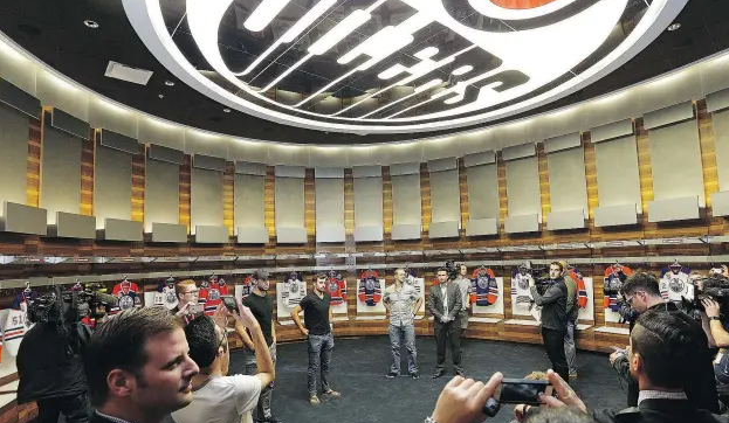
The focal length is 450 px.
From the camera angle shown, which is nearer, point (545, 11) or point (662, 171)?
point (545, 11)

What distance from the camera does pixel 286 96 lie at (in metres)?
6.85

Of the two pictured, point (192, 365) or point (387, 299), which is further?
point (387, 299)

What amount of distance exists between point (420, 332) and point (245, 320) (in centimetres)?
781

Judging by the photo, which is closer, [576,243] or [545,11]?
[545,11]

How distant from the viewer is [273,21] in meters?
4.63

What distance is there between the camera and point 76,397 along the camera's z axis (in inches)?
143

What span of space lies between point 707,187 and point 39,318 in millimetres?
8278

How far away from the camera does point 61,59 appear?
5488 millimetres

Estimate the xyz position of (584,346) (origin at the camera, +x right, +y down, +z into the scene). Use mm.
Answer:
(3733, 2289, 7530)

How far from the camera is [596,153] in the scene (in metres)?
7.91

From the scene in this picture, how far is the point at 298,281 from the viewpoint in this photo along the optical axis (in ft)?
32.4

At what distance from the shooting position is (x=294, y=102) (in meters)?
7.02

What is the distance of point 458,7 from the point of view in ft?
14.6

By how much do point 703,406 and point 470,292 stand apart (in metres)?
7.23

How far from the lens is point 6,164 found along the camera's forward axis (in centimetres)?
544

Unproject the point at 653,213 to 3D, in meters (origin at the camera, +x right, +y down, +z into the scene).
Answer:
(4.57, 0.03, 6.94)

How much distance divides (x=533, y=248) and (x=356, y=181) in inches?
167

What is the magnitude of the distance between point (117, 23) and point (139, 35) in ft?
0.78

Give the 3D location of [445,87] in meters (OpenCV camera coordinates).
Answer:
(1.20, -1.85, 6.58)

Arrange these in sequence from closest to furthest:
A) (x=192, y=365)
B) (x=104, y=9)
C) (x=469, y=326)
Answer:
(x=192, y=365)
(x=104, y=9)
(x=469, y=326)

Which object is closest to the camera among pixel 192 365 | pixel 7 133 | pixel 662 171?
pixel 192 365

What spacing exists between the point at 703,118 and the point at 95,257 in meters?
9.37
